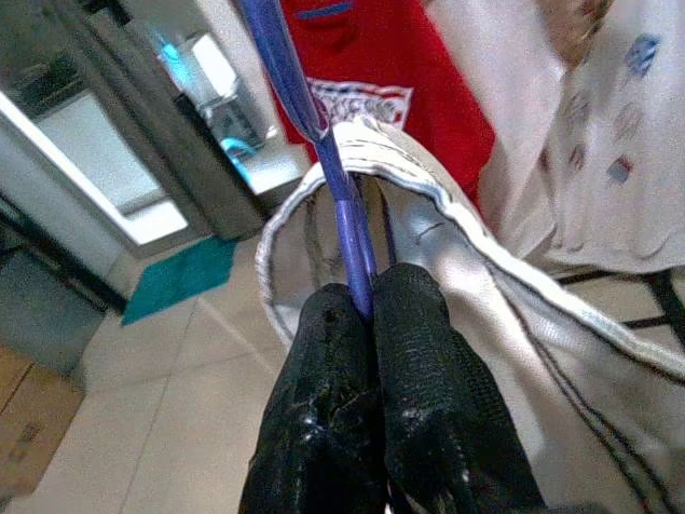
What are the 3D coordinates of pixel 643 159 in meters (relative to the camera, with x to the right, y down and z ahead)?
(0.408, -0.133, 0.593)

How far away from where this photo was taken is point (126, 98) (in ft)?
4.179

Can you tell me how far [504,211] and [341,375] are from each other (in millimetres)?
690

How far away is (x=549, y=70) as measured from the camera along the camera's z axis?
0.511 metres

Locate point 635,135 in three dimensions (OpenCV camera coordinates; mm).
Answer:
(383, -159, 570)

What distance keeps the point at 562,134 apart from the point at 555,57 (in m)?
0.188

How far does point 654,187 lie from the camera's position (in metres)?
0.616

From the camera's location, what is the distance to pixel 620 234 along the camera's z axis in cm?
73.8

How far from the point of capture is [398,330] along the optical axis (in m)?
0.070

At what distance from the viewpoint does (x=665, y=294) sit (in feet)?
2.799

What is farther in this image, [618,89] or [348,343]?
[618,89]

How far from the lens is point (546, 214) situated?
817 millimetres

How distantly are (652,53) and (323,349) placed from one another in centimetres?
58.3

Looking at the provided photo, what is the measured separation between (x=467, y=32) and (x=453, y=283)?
0.456 meters

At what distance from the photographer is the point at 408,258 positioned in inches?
5.03

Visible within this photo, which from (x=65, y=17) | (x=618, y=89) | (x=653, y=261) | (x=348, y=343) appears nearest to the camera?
(x=348, y=343)

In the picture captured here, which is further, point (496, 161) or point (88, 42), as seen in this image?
point (88, 42)

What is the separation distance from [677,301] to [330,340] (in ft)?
3.275

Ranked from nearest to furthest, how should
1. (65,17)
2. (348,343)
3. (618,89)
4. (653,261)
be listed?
(348,343) → (618,89) → (653,261) → (65,17)

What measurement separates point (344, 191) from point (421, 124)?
0.509 metres

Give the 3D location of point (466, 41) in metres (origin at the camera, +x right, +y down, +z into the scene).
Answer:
(0.139, -0.241, 0.487)

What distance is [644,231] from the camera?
692mm

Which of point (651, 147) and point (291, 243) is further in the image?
point (651, 147)
